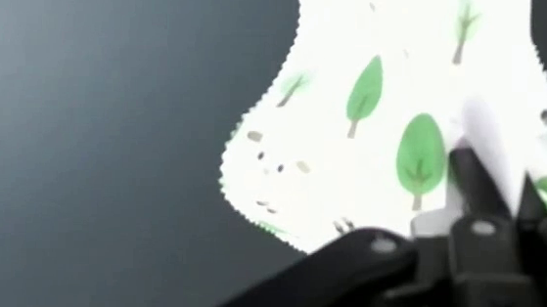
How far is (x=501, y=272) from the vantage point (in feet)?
0.351

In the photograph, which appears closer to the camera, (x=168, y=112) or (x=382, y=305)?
(x=382, y=305)

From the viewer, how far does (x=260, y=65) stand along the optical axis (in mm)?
421

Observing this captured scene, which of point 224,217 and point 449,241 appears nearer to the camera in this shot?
point 449,241

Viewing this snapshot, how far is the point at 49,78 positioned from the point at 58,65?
0.035 feet

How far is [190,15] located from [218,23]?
0.016 meters

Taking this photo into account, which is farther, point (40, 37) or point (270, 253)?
point (270, 253)

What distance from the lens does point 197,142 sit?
1.472 feet

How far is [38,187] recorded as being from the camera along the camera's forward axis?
473mm

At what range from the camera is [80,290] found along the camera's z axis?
51.1cm

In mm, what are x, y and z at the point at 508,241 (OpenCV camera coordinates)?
(41, 15, 121)

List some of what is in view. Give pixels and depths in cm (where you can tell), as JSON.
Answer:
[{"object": "cloth", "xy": [405, 48]}, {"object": "tabletop", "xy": [121, 86], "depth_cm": 43.5}]

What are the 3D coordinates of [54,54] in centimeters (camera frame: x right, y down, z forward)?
(-12.4, -5.8, 42.8)

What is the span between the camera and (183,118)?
44.1cm

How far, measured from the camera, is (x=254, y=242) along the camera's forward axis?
1.581ft

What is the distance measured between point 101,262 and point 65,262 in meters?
0.024

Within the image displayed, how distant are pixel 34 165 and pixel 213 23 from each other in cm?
14.8

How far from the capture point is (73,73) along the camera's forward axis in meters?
0.433
